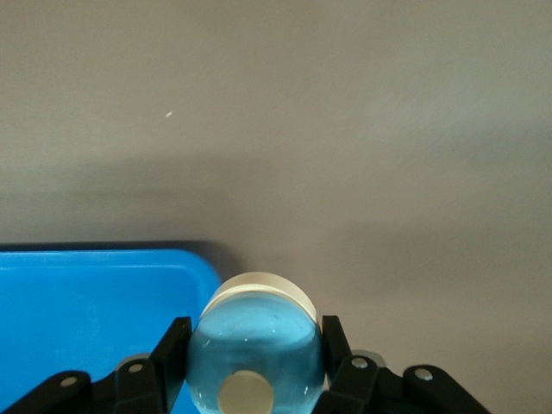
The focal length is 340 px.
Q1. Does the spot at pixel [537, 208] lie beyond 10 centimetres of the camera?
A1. Yes.

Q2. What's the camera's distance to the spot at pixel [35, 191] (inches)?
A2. 11.0 inches.

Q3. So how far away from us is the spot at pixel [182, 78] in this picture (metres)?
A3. 0.262 metres.

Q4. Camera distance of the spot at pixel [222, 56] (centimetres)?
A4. 25.9 centimetres.

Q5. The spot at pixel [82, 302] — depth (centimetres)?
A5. 29.2 centimetres.

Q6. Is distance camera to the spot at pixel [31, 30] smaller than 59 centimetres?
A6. Yes.

